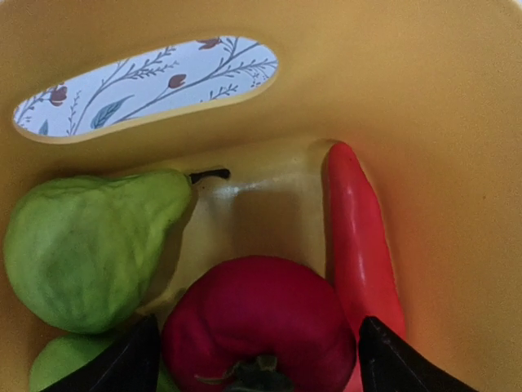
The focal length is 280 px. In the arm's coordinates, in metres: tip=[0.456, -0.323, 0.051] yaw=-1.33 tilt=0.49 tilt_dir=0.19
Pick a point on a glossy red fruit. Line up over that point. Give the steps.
Glossy red fruit: at (256, 305)
Going straight down, the gripper lands at: (259, 333)
Error right in the picture: about -0.001 m
Error up in the picture: about 0.018 m
Picture right, in the arm's axes = (cos(yaw), sin(yaw)) = (cos(-1.33), sin(-1.33)) = (0.238, -0.971)
Picture up, in the arm's axes = (-sin(yaw), cos(yaw)) = (0.971, 0.238)
Move = error right * picture right + error up * picture up = -0.001 * (0.238, -0.971) + 0.018 * (0.971, 0.238) = (0.017, 0.005) m
Target = tip + move = (0.456, -0.323) + (0.017, 0.005) = (0.473, -0.318) m
Distance to move = sqrt(0.017^2 + 0.005^2) = 0.018 m
Lined up before the move (within 0.02 m)? 0.018 < 0.02, so yes
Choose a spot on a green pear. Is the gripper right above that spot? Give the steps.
Green pear: at (84, 240)
Going straight down, the gripper lands at: (259, 333)
Error right in the picture: about -0.058 m
Error up in the picture: about 0.036 m
Picture right, in the arm's axes = (cos(yaw), sin(yaw)) = (cos(-1.33), sin(-1.33)) = (0.238, -0.971)
Picture up, in the arm's axes = (-sin(yaw), cos(yaw)) = (0.971, 0.238)
Move = error right * picture right + error up * picture up = -0.058 * (0.238, -0.971) + 0.036 * (0.971, 0.238) = (0.021, 0.065) m
Target = tip + move = (0.456, -0.323) + (0.021, 0.065) = (0.477, -0.258) m
Distance to move = sqrt(0.021^2 + 0.065^2) = 0.068 m
Lined up (within 0.02 m)? 0.068 >= 0.02, so no
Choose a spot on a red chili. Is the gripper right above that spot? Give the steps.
Red chili: at (363, 281)
Going straight down, the gripper lands at: (259, 333)
Error right in the picture: about 0.045 m
Error up in the picture: about 0.015 m
Picture right, in the arm's axes = (cos(yaw), sin(yaw)) = (cos(-1.33), sin(-1.33)) = (0.238, -0.971)
Picture up, in the arm's axes = (-sin(yaw), cos(yaw)) = (0.971, 0.238)
Move = error right * picture right + error up * picture up = 0.045 * (0.238, -0.971) + 0.015 * (0.971, 0.238) = (0.025, -0.040) m
Target = tip + move = (0.456, -0.323) + (0.025, -0.040) = (0.481, -0.363) m
Distance to move = sqrt(0.025^2 + (-0.040)^2) = 0.047 m
Lined up (within 0.02 m)? 0.047 >= 0.02, so no
